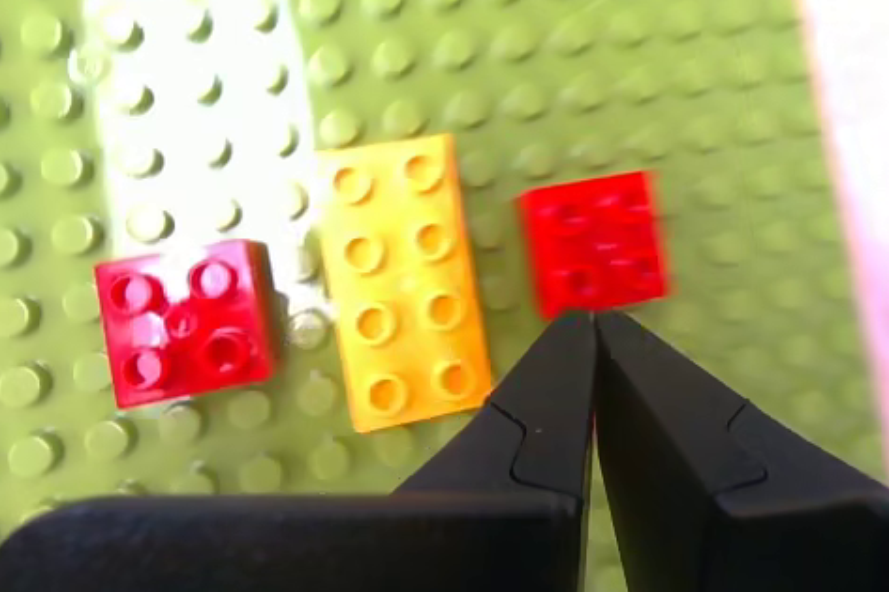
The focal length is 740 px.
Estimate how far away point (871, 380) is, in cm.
21.5
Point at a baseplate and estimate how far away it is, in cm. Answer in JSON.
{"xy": [175, 6], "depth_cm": 18.2}
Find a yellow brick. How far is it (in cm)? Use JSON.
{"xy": [393, 228], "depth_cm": 17.3}
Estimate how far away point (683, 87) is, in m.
0.206
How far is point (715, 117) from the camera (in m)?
0.210
